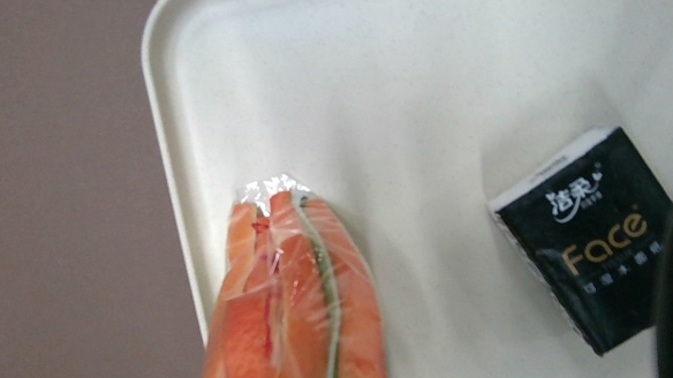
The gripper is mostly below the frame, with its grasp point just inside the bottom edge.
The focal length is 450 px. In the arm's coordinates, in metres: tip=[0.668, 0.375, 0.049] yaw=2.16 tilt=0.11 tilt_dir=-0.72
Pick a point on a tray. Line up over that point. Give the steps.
Tray: pixel (406, 77)
Spot straight below the gripper: (310, 372)
Error right in the image ≈ 0.035 m
Error up in the image ≈ 0.106 m
Image right, in the arm's axes = (cos(yaw), sin(yaw)) = (cos(2.16), sin(2.16)) = (-0.556, 0.831)
Image up, in the arm's axes = (-sin(yaw), cos(yaw)) = (-0.831, -0.556)
Move = error right × image right + error up × image up = 0.035 × (-0.556, 0.831) + 0.106 × (-0.831, -0.556) = (-0.108, -0.030) m
Target = tip + move = (0.668, 0.375) + (-0.108, -0.030) = (0.560, 0.345) m
Length of the move = √((-0.108)² + (-0.030)²) = 0.112 m
Lined up before the move (within 0.02 m)? 0.112 ≥ 0.02, so no
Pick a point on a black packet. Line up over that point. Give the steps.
Black packet: pixel (584, 219)
Spot straight below the gripper: (310, 372)
Error right in the image ≈ 0.099 m
Error up in the image ≈ 0.049 m
Image right, in the arm's axes = (cos(yaw), sin(yaw)) = (cos(2.16), sin(2.16)) = (-0.556, 0.831)
Image up, in the arm's axes = (-sin(yaw), cos(yaw)) = (-0.831, -0.556)
Move = error right × image right + error up × image up = 0.099 × (-0.556, 0.831) + 0.049 × (-0.831, -0.556) = (-0.096, 0.055) m
Target = tip + move = (0.668, 0.375) + (-0.096, 0.055) = (0.572, 0.430) m
Length of the move = √((-0.096)² + 0.055²) = 0.111 m
Lined up before the move (within 0.02 m)? 0.111 ≥ 0.02, so no
